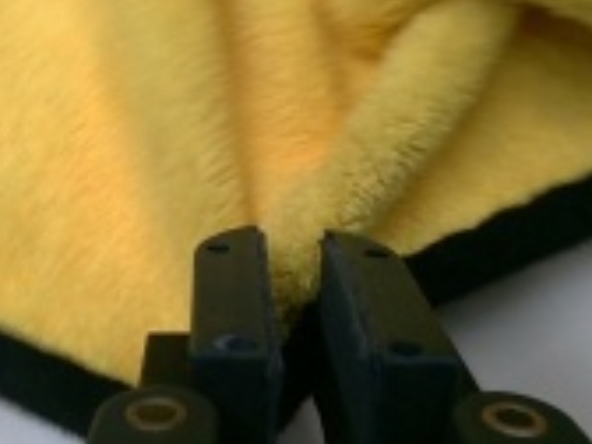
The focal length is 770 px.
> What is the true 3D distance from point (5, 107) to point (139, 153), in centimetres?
2.5 cm
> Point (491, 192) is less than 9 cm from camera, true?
no
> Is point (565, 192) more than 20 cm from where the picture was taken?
no
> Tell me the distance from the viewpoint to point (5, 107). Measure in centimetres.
12.1 cm
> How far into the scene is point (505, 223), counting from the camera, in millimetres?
113 mm
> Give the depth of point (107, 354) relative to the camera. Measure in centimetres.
10.7 cm
